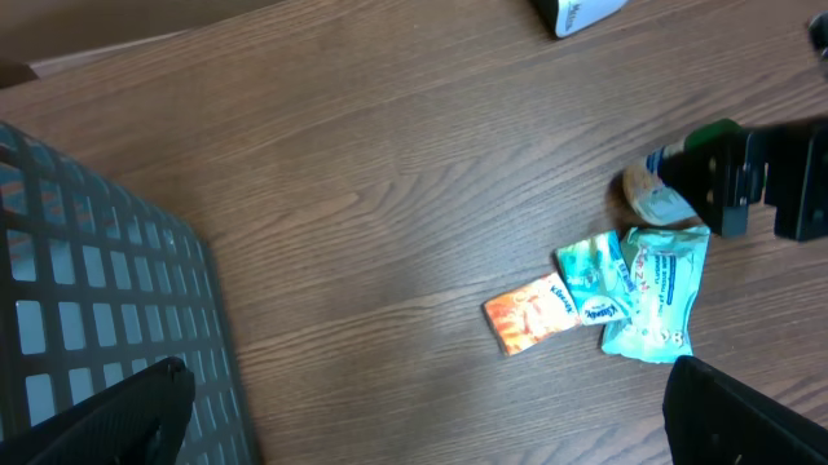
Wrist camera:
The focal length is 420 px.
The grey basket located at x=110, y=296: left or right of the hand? left
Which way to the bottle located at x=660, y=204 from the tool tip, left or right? right
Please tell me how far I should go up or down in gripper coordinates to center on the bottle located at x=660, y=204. down 6.4 centimetres
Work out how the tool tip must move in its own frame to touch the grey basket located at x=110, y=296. left 18.6 centimetres, down 7.4 centimetres, forward 14.0 centimetres
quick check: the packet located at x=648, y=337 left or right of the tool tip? right
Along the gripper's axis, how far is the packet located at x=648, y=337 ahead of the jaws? 22.0 centimetres
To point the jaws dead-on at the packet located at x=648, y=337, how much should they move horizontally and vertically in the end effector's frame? right 20.6 centimetres, down 17.2 centimetres
